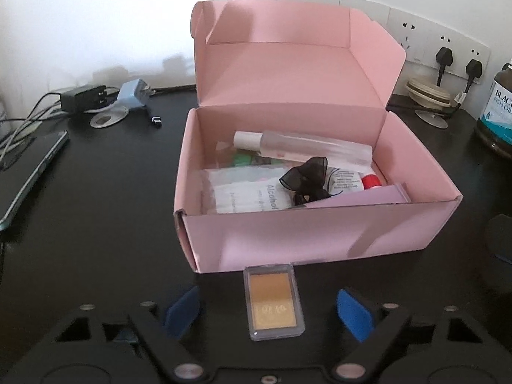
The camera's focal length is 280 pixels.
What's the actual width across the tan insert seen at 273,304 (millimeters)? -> That'd be about 24 mm.
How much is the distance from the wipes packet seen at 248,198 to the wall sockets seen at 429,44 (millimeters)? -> I'd say 445 mm.
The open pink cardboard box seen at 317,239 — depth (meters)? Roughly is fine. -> It's roughly 0.16 m from the lens.
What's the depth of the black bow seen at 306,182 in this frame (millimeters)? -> Looks like 187 mm.
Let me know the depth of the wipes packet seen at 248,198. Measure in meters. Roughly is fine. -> It's roughly 0.19 m from the lens.
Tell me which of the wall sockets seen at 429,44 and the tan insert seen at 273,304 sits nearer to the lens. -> The tan insert is closest.
